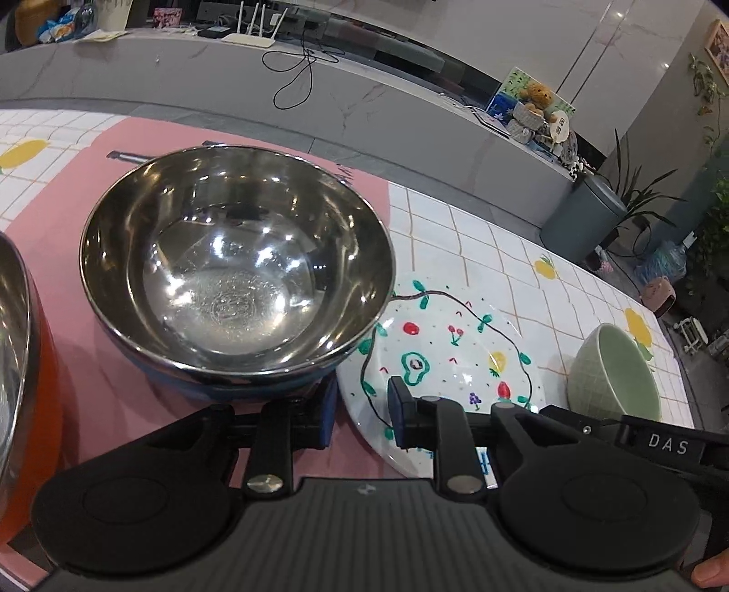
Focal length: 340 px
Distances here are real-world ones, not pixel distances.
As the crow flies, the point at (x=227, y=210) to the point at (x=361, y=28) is 146 cm.
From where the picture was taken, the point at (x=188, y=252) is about 14 cm away.
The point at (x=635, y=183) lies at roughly 134 cm from the camera.
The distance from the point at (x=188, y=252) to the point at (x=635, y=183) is 207 cm.
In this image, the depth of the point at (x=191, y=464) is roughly 6 cm.
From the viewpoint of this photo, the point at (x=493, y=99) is 127 cm away.
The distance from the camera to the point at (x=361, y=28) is 109 cm.
